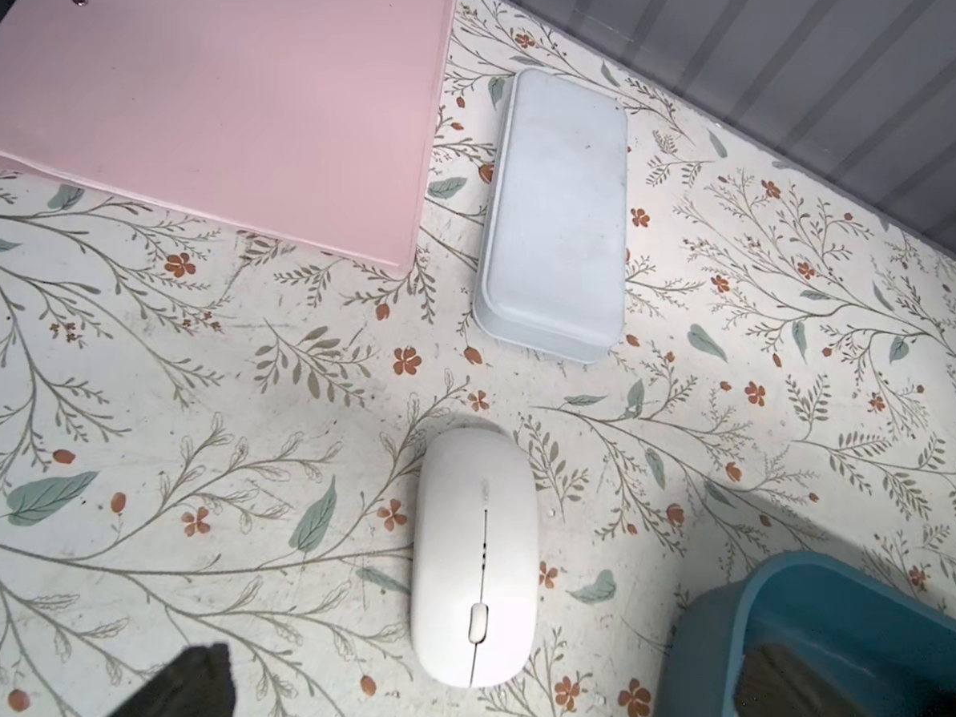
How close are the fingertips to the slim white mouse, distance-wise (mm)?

approx 148 millimetres

